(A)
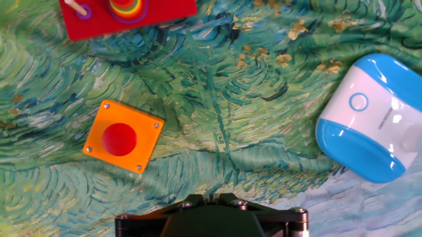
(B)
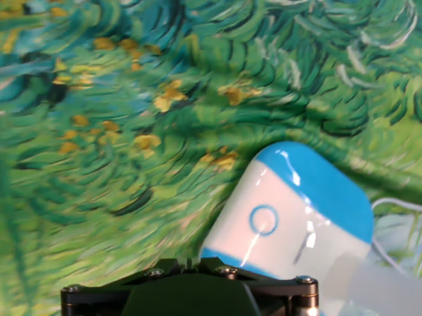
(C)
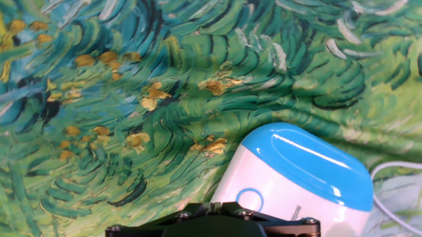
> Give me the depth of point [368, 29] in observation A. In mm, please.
441mm.
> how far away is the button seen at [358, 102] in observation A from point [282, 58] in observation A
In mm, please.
125mm.
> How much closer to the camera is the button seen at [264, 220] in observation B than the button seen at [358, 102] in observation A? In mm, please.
76mm.
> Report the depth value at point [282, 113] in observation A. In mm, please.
446mm.
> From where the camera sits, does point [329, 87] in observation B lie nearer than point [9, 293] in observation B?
Nope.
